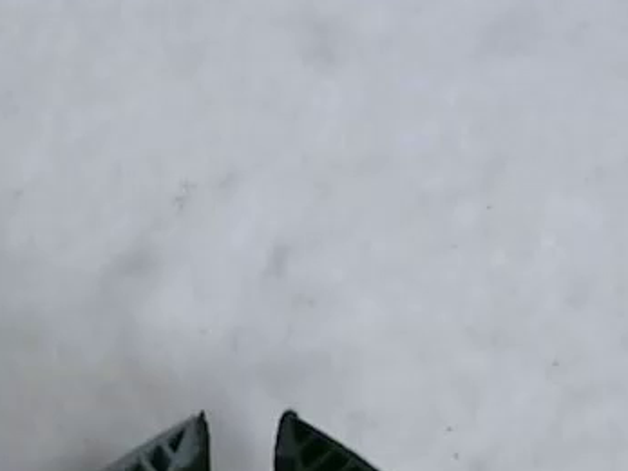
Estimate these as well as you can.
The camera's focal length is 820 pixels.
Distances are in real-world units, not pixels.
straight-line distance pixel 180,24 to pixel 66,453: 3.3 inches.
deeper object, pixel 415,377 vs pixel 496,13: Pixel 496,13.
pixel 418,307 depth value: 5.9 inches.
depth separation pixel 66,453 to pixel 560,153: 1.5 inches.
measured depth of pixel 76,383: 5.2 inches.
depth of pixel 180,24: 6.3 inches.
